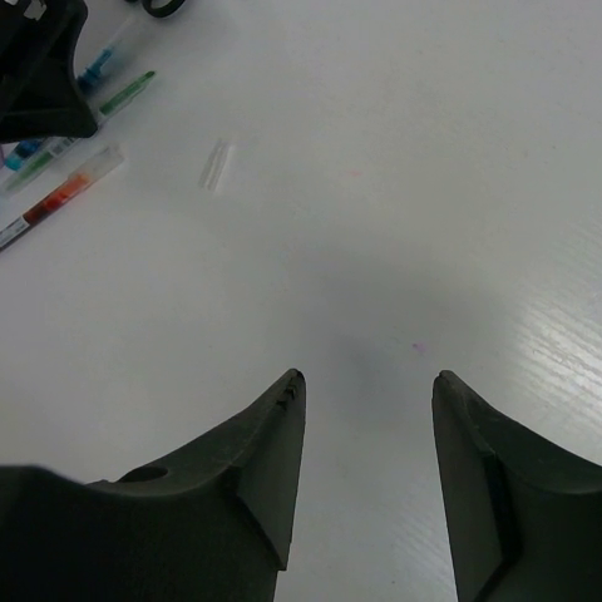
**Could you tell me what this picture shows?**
A close view of a pale, smooth surface with a few colourful pens and some black objects at the upper left, and two dark gripper fingers at the bottom.

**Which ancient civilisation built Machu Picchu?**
The Inca

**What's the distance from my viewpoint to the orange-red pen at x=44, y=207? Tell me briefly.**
33.8 cm or so.

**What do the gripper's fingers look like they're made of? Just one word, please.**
Plastic

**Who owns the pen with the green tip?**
The photo can't tell me who owns that pen.

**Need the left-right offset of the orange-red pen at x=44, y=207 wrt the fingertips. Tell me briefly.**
Close to 22.5 cm left.

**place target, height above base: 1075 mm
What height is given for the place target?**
The place target's height is given as 1075 mm.

